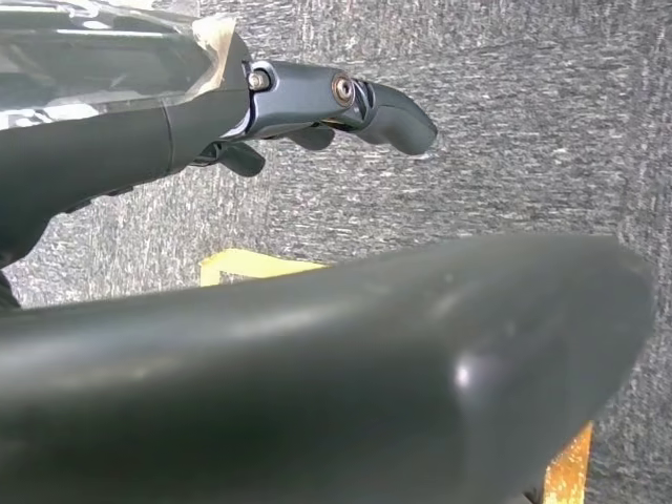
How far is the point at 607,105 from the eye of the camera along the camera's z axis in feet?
1.653

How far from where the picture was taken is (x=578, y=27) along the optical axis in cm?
51.7

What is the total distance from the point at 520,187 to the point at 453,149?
3.63 inches

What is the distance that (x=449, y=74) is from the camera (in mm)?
569

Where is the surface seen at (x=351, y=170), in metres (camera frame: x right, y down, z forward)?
(0.020, -0.111, 0.616)

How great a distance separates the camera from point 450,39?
1.870 feet

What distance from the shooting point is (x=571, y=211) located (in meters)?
0.516

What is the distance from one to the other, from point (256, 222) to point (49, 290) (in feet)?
1.554

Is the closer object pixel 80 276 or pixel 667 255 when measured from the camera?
pixel 667 255

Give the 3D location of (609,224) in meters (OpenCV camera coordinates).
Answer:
(0.298, -0.030, 0.502)

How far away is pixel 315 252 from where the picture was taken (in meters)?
0.632

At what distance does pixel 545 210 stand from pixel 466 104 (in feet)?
0.524

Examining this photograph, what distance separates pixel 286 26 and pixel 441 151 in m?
0.305

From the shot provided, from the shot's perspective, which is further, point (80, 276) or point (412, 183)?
point (80, 276)

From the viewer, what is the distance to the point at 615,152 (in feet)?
1.642

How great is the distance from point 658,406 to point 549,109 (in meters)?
0.341

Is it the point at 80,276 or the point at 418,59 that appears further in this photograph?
the point at 80,276

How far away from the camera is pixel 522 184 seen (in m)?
0.536

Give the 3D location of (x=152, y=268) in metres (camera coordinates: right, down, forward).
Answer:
(-0.306, 0.027, 0.743)

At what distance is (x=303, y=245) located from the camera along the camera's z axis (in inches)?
25.15

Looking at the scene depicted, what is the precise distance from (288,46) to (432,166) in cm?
28.4
